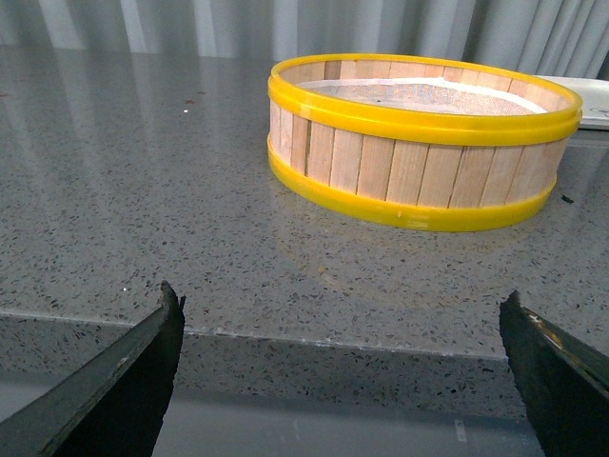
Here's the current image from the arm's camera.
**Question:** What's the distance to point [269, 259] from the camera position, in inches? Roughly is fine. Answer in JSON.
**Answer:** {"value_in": 8}

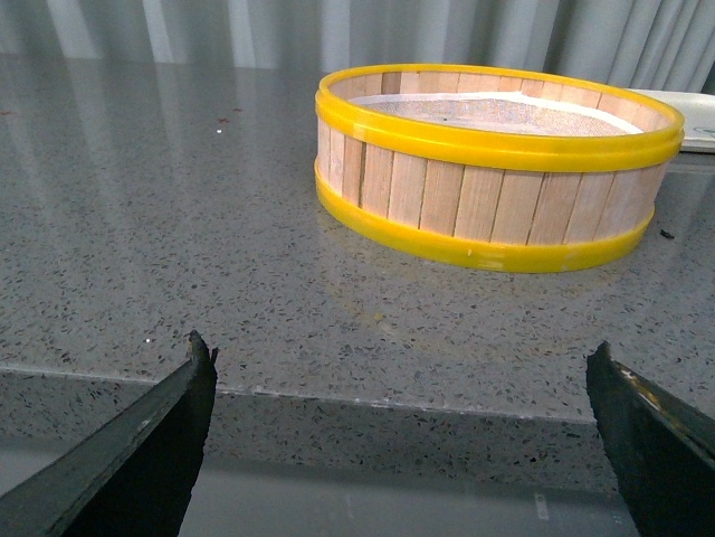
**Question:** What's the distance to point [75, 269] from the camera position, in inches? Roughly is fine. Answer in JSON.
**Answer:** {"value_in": 8}

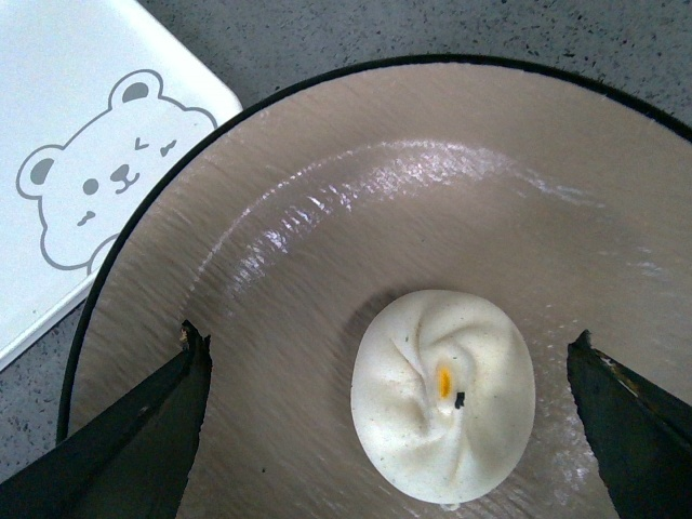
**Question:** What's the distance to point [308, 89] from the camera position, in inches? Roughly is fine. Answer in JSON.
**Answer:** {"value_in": 6}

